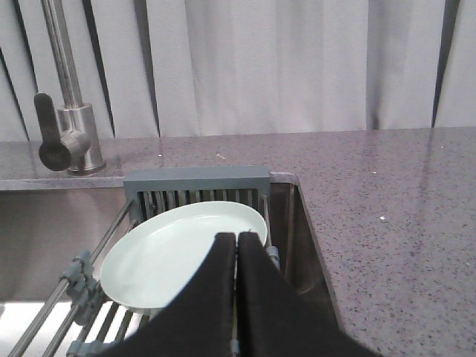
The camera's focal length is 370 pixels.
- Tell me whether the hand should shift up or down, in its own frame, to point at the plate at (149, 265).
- Down.
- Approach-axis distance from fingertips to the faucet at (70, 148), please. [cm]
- 34 cm.
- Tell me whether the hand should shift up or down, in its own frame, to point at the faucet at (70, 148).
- Down.
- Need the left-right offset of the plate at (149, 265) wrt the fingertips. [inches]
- Left: 4 in.
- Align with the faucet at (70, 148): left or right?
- Left.
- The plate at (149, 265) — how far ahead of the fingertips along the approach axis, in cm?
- 24 cm.
